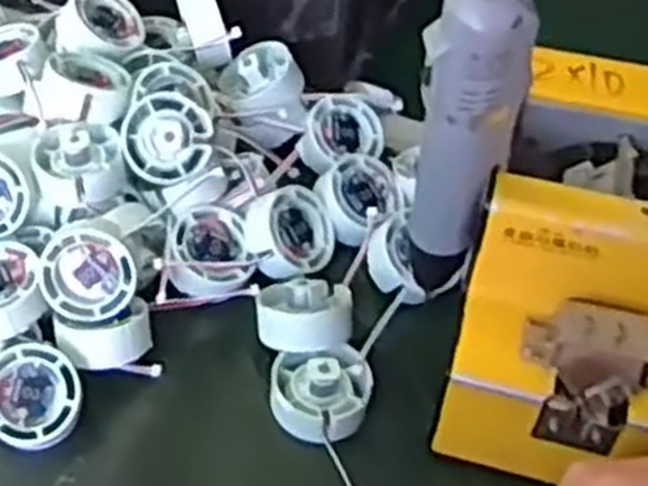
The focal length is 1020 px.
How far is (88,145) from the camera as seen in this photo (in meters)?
0.602

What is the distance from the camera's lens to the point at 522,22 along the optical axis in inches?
16.09

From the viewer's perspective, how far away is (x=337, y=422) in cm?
56.3

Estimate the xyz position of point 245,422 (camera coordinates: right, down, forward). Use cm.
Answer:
(-4.5, 10.0, 57.1)

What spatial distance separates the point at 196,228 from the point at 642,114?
25.8cm

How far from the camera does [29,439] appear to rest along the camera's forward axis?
536mm

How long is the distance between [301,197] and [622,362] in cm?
22.3

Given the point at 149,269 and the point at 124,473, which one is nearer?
the point at 124,473

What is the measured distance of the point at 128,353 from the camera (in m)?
0.578

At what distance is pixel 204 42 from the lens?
0.681 m

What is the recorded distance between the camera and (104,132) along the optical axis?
0.613 meters

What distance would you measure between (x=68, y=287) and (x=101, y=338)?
35 mm

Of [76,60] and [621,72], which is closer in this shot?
[621,72]

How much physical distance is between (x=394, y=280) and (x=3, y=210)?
24.0cm

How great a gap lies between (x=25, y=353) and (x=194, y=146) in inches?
6.55

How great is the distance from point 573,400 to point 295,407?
0.481 feet

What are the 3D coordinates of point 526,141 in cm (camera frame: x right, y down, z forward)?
(10.8, -5.6, 57.4)

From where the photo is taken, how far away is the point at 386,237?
627mm

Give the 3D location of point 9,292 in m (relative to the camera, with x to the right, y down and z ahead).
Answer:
(-0.178, 0.028, 0.561)

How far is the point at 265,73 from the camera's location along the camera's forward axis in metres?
0.694
